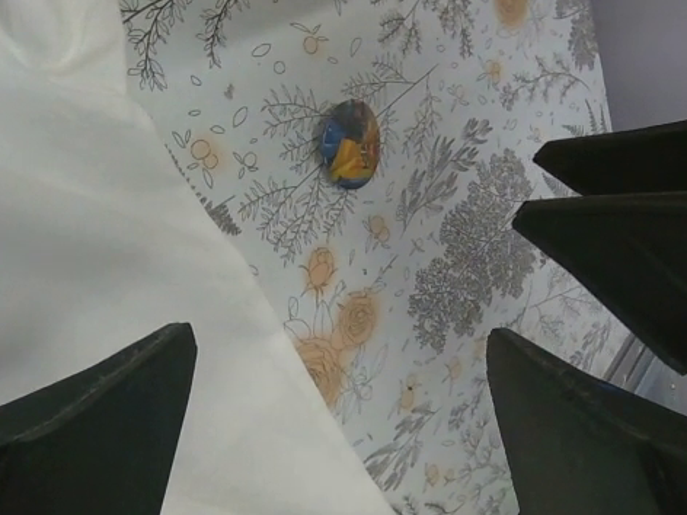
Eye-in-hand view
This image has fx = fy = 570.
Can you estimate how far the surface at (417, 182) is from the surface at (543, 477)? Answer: 23.9 centimetres.
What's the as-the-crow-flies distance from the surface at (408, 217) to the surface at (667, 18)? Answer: 31.3 centimetres.
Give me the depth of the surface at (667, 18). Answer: 46.1 centimetres.
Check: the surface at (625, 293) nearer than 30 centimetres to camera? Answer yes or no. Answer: Yes.
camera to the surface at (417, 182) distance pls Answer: 32.9 centimetres.
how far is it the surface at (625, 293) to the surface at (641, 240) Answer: 2.1 centimetres.
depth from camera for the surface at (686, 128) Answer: 25.0 centimetres.
